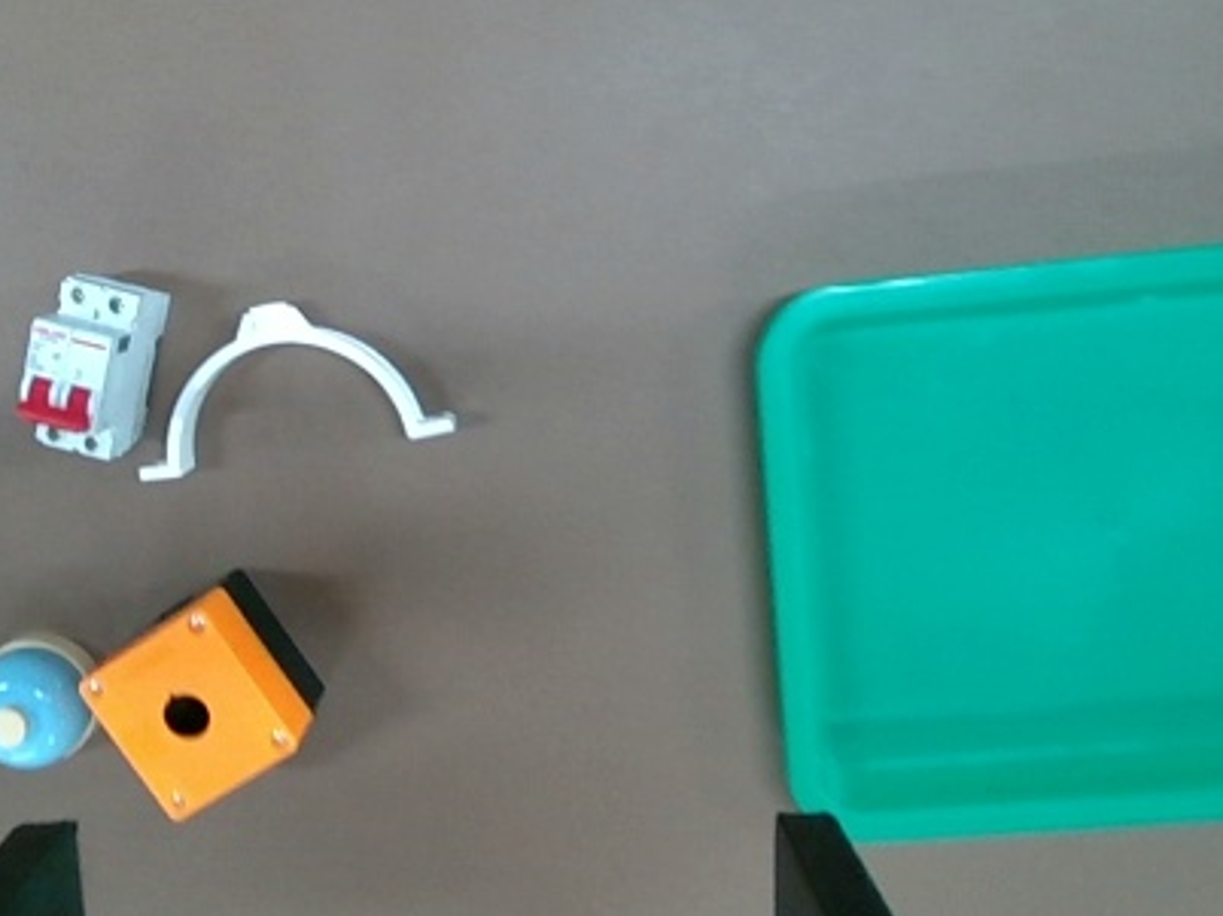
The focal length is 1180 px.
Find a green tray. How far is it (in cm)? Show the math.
Position in the image: (1124, 518)
Opposite edges: (1111, 256), (1149, 820)
Size in the image = sqrt((1149 - 1111)^2 + (820 - 256)^2) = 565 px
Physical size: about 26.3 cm
Distance = focal length * physical size / size in the image = 1180 * 26.3 / 565 = 54.9 cm
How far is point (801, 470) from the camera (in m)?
0.532
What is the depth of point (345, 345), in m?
0.541
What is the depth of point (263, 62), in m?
0.538
